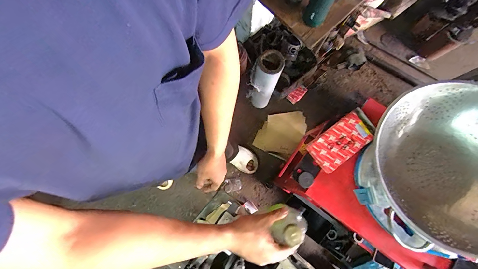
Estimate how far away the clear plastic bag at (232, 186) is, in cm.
131.9
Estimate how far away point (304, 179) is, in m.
0.620
